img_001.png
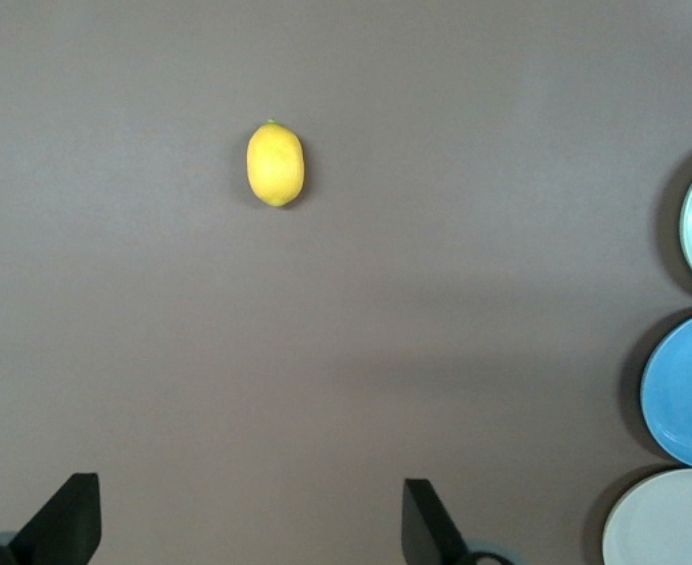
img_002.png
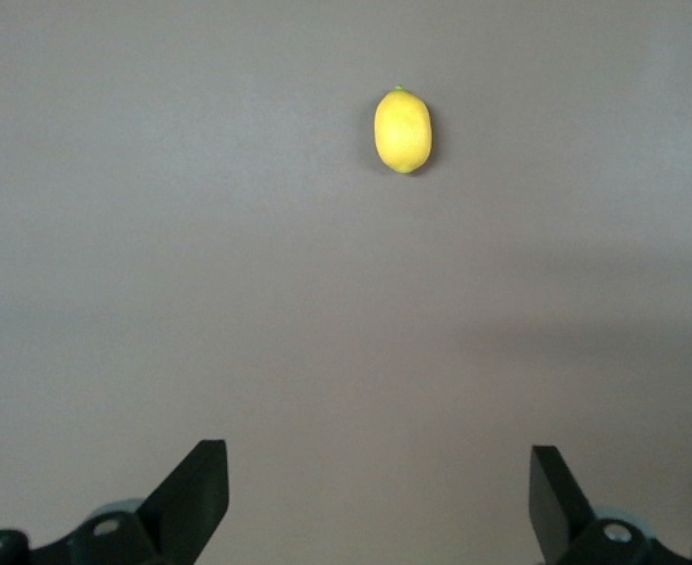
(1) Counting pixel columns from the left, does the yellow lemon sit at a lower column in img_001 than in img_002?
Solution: yes
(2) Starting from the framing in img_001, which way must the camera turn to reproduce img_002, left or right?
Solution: left
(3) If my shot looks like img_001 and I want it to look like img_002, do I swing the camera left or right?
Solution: left
